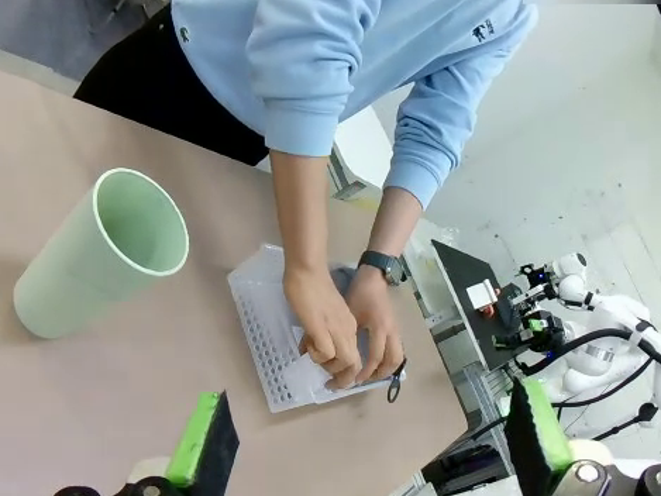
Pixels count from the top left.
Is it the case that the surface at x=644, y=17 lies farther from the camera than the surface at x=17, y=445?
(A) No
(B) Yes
(B)

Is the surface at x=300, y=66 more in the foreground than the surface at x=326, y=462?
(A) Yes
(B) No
(A)

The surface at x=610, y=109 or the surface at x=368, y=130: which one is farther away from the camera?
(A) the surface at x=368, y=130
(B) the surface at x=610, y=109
(B)

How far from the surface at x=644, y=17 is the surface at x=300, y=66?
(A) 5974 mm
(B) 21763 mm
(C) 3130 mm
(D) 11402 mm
(C)

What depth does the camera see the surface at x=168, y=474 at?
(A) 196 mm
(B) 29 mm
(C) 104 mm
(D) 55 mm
(C)

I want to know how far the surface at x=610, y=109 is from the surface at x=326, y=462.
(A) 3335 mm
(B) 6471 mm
(A)

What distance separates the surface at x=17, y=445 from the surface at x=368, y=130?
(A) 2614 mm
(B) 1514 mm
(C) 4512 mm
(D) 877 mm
(B)

